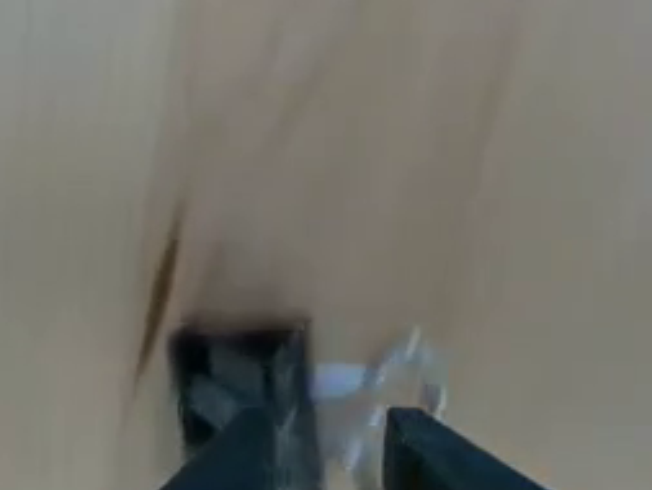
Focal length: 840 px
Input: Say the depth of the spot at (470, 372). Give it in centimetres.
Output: 13.6 cm
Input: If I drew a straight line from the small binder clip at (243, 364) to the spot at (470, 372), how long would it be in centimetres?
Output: 3.7 cm
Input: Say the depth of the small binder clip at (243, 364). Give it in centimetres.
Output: 12.8 cm
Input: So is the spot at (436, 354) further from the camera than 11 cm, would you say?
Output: yep
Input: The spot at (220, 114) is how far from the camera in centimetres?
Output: 12.2 cm
